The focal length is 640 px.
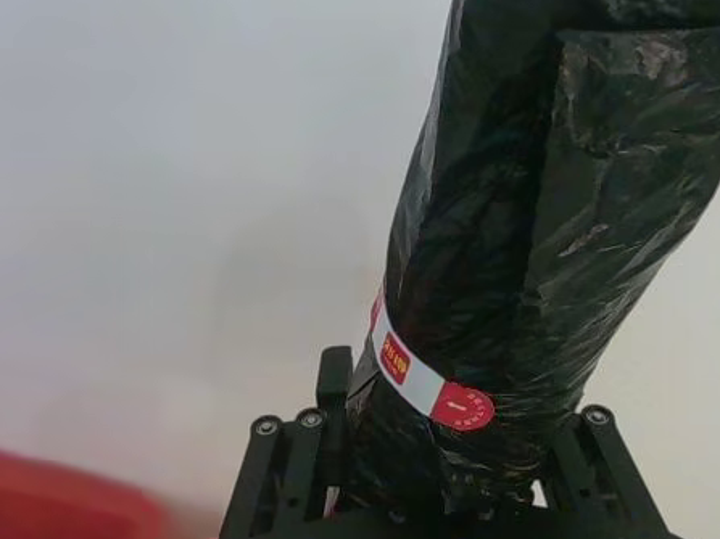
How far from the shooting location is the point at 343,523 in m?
0.11

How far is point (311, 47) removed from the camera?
200 mm

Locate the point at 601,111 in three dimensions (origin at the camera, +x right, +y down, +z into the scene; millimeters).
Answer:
(28, -18, 71)

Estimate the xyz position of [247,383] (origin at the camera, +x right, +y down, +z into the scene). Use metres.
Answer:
(-0.049, 0.050, 0.288)

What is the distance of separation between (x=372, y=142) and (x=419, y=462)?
123 mm

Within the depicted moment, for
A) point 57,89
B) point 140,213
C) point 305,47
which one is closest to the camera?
point 305,47

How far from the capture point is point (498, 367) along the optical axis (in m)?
0.10

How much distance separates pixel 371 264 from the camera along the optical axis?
240 millimetres

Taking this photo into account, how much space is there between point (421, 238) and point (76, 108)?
17.9 centimetres

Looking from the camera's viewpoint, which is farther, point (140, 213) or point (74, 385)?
point (74, 385)

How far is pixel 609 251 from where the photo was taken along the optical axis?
8.4cm

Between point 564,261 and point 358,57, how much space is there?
0.14 m

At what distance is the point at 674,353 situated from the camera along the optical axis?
9.44 inches

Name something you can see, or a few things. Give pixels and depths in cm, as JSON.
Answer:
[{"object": "garbage bag", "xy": [577, 164], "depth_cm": 7.6}]

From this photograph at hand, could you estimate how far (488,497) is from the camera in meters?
0.12

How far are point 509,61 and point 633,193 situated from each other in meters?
0.02

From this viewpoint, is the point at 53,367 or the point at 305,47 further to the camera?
the point at 53,367

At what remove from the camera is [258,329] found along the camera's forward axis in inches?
10.56
